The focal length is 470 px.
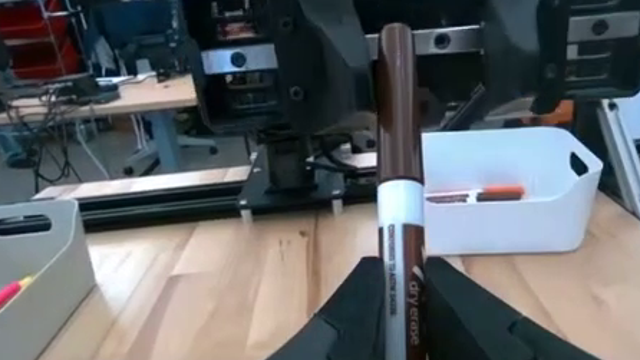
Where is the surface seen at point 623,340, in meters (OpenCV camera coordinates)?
(0.211, 0.111, 0.297)

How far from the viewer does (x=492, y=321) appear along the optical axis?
0.069m

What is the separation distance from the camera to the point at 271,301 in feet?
1.308

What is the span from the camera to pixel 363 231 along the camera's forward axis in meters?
0.493

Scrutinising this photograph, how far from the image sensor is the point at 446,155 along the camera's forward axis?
51.5cm

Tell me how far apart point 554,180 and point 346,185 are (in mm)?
235

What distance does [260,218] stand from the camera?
0.551 m

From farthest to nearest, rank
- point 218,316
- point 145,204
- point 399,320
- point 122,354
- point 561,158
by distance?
point 145,204, point 561,158, point 218,316, point 122,354, point 399,320

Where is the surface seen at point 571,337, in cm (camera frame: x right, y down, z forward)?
(17.8, 11.2, 30.7)

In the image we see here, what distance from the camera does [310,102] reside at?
171 mm

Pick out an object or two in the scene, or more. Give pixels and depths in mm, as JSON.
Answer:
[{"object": "brown marker", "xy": [399, 184], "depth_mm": 101}]

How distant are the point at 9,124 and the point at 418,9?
195.4 cm

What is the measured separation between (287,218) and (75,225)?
8.32 inches

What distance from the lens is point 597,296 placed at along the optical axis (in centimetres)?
34.4

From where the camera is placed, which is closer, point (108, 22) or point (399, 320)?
point (399, 320)

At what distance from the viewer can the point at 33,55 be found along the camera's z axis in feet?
13.358

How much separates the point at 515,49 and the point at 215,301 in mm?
352

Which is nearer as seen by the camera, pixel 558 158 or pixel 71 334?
pixel 71 334
